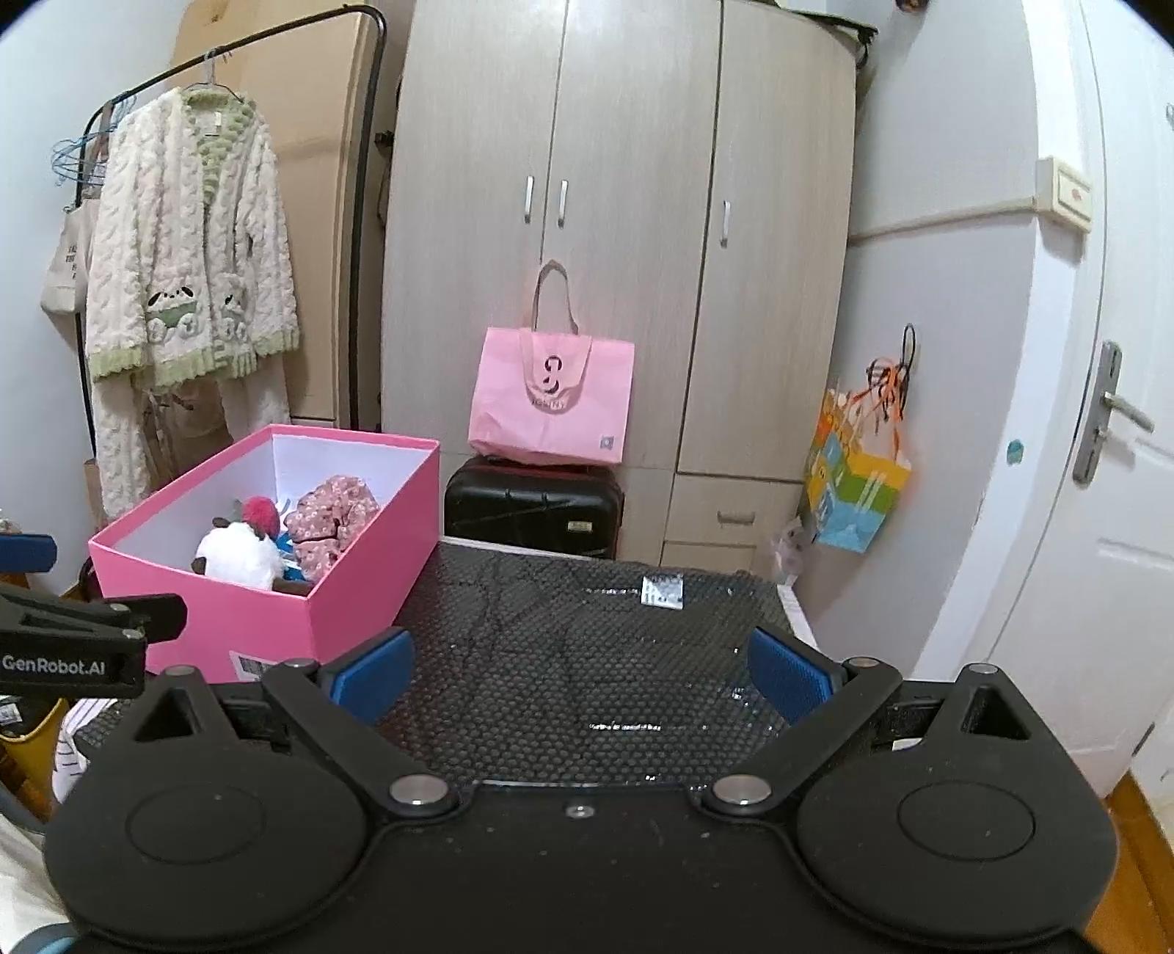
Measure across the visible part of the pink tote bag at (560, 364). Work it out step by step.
Physical size ≈ 31.2 cm
Opposite edges: (482, 354), (632, 374)
Apparent size = √((632 - 482)² + (374 - 354)²) = 151 px
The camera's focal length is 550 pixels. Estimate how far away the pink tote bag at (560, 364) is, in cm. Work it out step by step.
Distance from the camera = focal length · physical size / apparent size = 550 · 31.2 / 151 = 113.6 cm
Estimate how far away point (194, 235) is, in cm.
79.3
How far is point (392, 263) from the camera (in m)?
1.074
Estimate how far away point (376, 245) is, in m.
1.302
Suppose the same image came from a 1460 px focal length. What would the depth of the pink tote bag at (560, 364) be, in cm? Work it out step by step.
Distance from the camera = focal length · physical size / apparent size = 1460 · 31.2 / 151 = 301.7 cm
